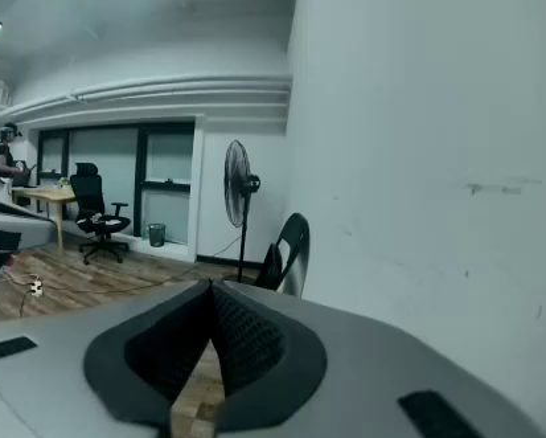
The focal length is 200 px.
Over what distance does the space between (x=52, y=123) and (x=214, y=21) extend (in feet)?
9.964

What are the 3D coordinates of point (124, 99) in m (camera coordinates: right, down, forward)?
(-1.788, -1.478, 1.763)

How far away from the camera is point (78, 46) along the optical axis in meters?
1.424

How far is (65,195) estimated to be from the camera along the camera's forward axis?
1595mm

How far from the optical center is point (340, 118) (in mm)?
674

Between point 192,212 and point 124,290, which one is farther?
point 192,212

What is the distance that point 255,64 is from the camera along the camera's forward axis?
1823 mm

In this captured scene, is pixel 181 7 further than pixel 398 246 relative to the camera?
Yes

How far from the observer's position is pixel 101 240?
1.897 m

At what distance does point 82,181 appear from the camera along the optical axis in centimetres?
164.7

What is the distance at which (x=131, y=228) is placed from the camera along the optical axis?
2.466 metres

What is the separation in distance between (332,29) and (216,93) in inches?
63.61

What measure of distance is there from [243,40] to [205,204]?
199.9 cm

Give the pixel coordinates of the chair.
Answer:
(287,250)

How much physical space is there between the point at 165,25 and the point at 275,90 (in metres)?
1.752

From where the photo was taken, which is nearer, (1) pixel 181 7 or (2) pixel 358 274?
(2) pixel 358 274

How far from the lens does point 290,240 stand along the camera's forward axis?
113.8 cm

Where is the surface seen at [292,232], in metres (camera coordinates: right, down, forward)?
(0.110, 0.073, 1.143)
